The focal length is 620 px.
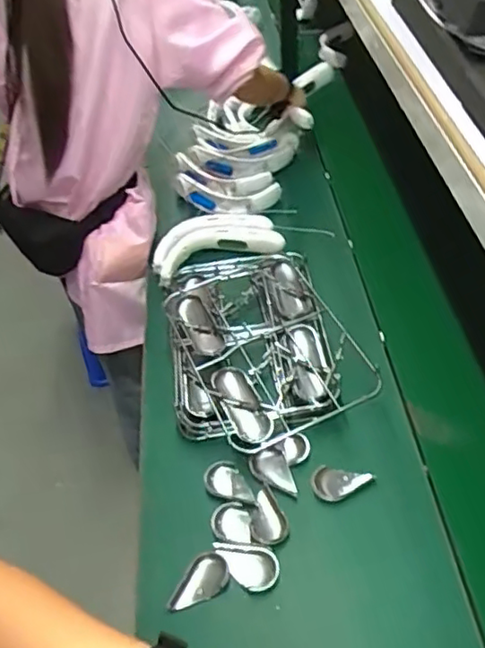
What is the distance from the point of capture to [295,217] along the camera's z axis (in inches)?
48.13

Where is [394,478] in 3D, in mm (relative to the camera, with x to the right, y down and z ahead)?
(197, 201, 803)

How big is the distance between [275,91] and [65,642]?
97.1cm

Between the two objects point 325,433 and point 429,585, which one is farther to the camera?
point 325,433

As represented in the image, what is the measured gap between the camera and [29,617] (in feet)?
1.400

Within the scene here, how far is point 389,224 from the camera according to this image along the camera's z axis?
1922mm

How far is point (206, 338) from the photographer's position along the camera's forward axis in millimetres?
958

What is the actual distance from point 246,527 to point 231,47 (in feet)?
2.431

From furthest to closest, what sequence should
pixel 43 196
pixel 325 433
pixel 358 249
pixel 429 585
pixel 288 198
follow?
pixel 358 249, pixel 288 198, pixel 43 196, pixel 325 433, pixel 429 585

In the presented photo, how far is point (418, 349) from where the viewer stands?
219.0 cm

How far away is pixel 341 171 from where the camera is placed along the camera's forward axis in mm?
1742

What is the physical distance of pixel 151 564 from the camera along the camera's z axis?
0.940 m

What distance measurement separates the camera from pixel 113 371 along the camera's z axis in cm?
145.5

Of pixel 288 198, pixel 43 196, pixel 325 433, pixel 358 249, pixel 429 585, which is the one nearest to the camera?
pixel 429 585

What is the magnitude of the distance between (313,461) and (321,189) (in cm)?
63.5

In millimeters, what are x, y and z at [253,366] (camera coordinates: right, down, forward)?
(16, 64, 933)

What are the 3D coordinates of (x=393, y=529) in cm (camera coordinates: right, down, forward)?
(18.5, 25.3, 76.3)

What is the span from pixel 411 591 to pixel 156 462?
42.0 cm

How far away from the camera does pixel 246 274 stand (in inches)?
41.96

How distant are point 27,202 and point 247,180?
1.408 ft

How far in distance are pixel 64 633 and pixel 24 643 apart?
0.083ft

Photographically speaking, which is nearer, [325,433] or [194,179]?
[325,433]
